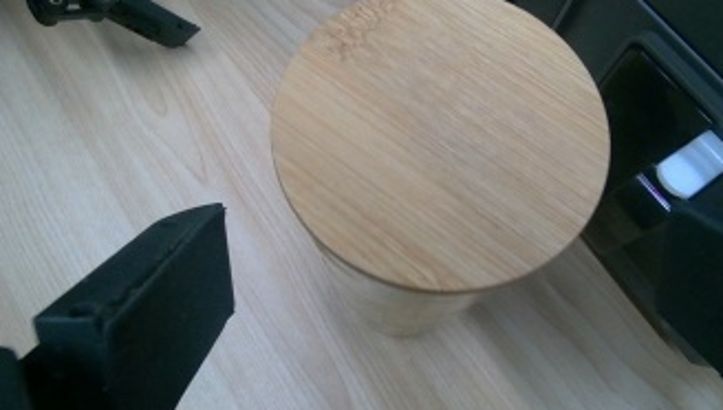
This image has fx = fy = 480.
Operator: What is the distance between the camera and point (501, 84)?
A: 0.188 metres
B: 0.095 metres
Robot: B
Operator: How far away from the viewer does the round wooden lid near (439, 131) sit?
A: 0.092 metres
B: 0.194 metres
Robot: A
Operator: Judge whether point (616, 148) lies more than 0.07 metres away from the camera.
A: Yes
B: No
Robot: A
